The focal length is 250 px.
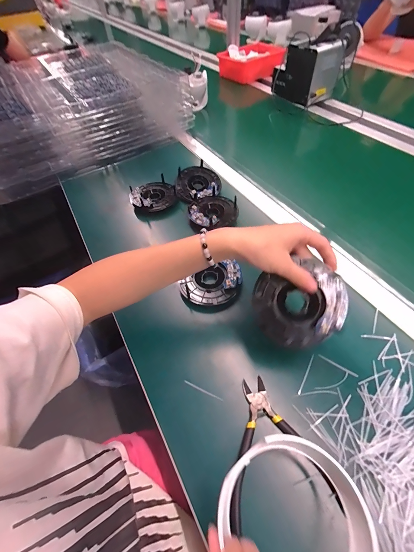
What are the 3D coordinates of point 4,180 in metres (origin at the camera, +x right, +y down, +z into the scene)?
(-0.455, -0.216, 0.555)

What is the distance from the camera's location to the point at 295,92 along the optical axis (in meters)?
0.845

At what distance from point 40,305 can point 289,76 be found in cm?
102.9

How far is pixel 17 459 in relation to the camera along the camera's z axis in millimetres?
203

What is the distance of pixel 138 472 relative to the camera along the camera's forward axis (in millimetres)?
354

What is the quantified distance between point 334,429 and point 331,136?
3.128ft

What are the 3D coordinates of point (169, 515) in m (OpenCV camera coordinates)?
(-0.050, 0.318, 0.329)

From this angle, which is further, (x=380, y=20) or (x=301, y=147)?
(x=380, y=20)

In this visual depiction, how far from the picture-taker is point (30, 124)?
0.531 m

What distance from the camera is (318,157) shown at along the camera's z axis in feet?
3.040

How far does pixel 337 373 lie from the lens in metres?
0.319

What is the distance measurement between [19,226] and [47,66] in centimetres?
61.3

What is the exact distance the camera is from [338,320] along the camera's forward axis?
0.269 metres

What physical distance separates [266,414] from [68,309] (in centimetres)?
25.1

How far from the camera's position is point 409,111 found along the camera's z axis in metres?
1.265

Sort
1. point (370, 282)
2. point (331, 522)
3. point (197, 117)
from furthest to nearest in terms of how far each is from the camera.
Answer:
point (197, 117)
point (370, 282)
point (331, 522)

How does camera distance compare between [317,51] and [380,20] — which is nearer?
[317,51]

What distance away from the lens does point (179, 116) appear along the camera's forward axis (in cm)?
68.7

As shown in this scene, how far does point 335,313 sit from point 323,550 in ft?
0.739

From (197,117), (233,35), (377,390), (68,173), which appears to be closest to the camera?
(377,390)

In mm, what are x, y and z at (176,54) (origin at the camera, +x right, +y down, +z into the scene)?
(-190, -1377, 1538)

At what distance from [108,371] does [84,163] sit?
25.77 inches
